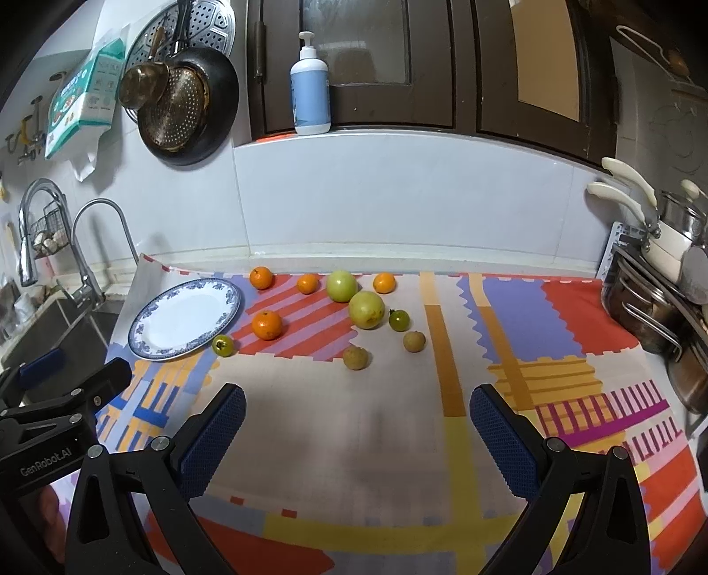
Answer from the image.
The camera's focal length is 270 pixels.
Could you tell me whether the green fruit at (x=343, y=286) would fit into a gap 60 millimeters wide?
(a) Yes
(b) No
(a)
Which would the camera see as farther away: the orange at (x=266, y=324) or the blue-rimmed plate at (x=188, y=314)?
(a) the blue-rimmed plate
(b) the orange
(a)
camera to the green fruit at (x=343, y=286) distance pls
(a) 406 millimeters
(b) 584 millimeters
(a)
